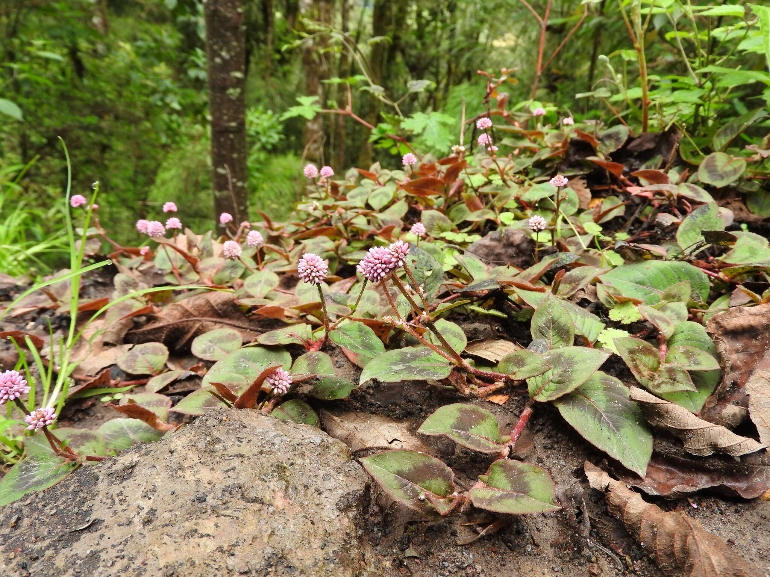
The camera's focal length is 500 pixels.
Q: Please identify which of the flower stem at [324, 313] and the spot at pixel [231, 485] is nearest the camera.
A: the spot at pixel [231, 485]
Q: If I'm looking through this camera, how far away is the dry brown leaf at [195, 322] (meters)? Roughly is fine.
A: 0.30 meters
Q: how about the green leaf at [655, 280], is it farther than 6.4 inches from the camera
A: yes
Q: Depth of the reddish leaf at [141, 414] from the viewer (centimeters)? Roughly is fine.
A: 22 centimeters
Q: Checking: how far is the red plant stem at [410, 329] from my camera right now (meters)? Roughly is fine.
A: 0.22 meters
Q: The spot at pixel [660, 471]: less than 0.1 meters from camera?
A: no
